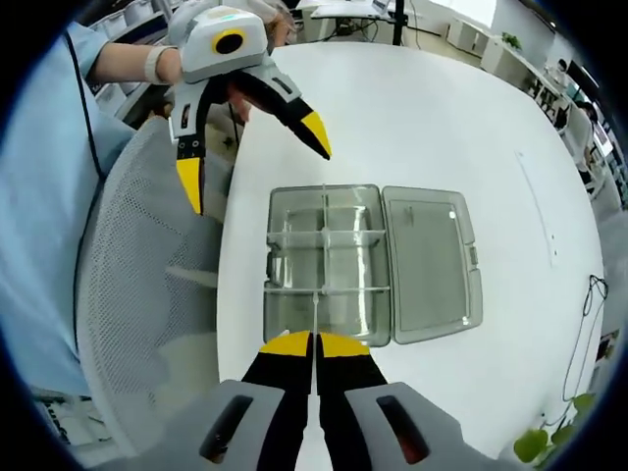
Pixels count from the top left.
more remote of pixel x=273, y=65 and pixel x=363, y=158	pixel x=363, y=158
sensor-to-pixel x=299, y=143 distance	290 mm
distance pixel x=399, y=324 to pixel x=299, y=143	274 mm
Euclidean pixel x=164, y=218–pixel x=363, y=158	284 mm
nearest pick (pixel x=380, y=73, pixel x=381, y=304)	pixel x=381, y=304
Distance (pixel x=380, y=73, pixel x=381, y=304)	487 mm
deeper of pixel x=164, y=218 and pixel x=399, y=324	pixel x=164, y=218
